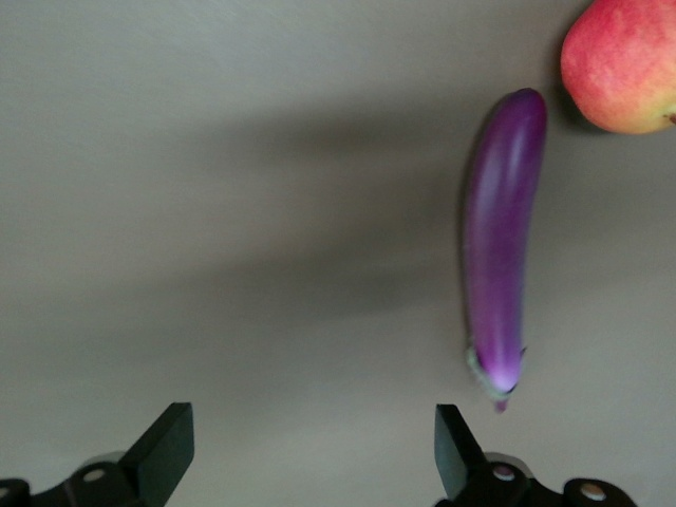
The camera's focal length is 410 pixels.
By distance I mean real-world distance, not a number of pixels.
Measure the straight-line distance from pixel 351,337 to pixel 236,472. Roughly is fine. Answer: ~17 cm
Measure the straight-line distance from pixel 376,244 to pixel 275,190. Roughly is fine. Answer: ~8 cm
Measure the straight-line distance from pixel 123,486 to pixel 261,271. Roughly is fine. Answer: ~18 cm
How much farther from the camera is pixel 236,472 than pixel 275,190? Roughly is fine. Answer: ~10 cm
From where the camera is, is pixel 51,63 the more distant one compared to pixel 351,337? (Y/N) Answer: N
